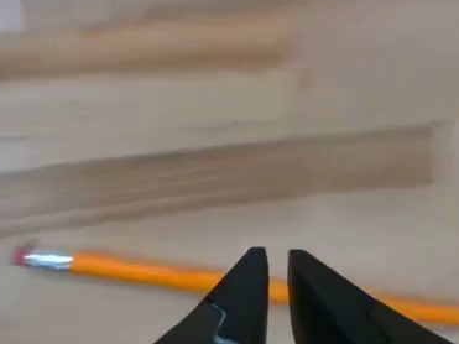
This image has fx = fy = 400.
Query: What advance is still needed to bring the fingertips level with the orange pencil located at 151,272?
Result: 3.7cm.
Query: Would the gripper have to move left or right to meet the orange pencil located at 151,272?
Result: Left.
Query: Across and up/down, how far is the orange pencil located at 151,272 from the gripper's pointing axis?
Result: Left by 4.4cm, then down by 2.4cm.
